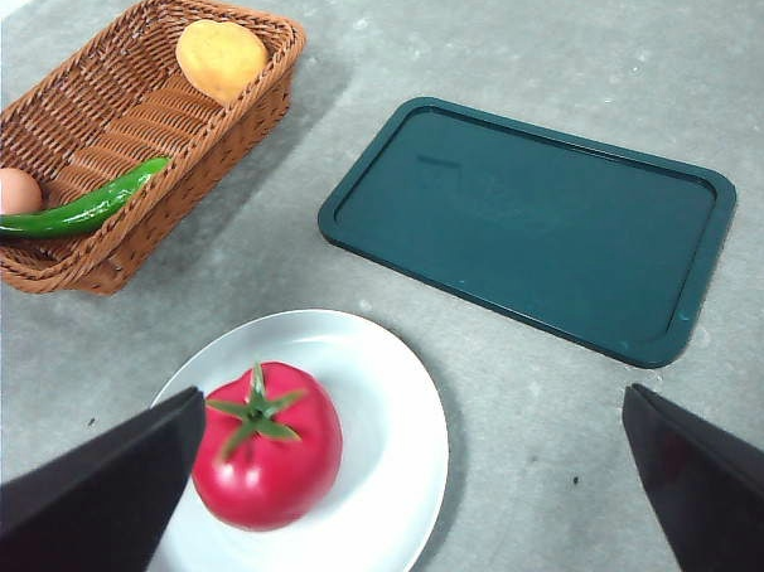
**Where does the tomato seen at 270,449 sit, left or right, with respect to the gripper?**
left

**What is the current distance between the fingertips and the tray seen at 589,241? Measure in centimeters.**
29.5

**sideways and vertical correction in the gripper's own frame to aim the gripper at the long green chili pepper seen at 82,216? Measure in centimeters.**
left 24.2, down 4.4

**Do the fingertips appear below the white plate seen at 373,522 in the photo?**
no

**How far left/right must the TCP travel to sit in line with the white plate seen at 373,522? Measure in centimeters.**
left 2.2

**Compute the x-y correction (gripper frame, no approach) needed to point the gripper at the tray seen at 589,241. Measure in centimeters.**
right 12.0, down 5.2

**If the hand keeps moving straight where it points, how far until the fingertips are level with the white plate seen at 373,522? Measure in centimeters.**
13.2

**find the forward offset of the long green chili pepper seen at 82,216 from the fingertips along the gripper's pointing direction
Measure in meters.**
0.300

